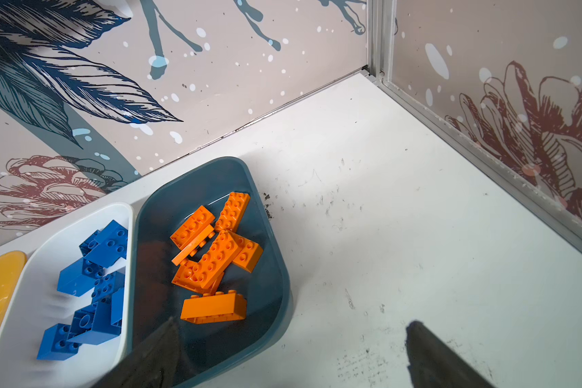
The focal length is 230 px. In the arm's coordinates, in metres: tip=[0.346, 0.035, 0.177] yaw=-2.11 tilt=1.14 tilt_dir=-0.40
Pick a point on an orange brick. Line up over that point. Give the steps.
Orange brick: pixel (192, 228)
Spot straight below the gripper: (338, 364)
Error right in the image ≈ -0.196 m
Error up in the image ≈ 0.165 m
Image right, in the arm's axes = (cos(yaw), sin(yaw)) = (cos(-2.11), sin(-2.11)) = (-0.513, -0.858)
Image up, in the arm's axes = (-sin(yaw), cos(yaw)) = (0.858, -0.513)
Move = error right × image right + error up × image up = -0.196 × (-0.513, -0.858) + 0.165 × (0.858, -0.513) = (0.242, 0.084) m
New position = tip + move = (0.346, 0.035) + (0.242, 0.084) = (0.588, 0.119) m
Length of the move = √(0.242² + 0.084²) = 0.256 m
Lined up before the move (within 0.02 m)? 0.256 ≥ 0.02, so no
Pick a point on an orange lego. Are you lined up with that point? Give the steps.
Orange lego: pixel (219, 307)
Spot straight below the gripper: (338, 364)
Error right in the image ≈ -0.116 m
Error up in the image ≈ 0.048 m
Image right, in the arm's axes = (cos(yaw), sin(yaw)) = (cos(-2.11), sin(-2.11)) = (-0.513, -0.858)
Image up, in the arm's axes = (-sin(yaw), cos(yaw)) = (0.858, -0.513)
Move = error right × image right + error up × image up = -0.116 × (-0.513, -0.858) + 0.048 × (0.858, -0.513) = (0.101, 0.075) m
New position = tip + move = (0.346, 0.035) + (0.101, 0.075) = (0.447, 0.110) m
Length of the move = √(0.101² + 0.075²) = 0.126 m
Lined up (within 0.02 m)? 0.126 ≥ 0.02, so no
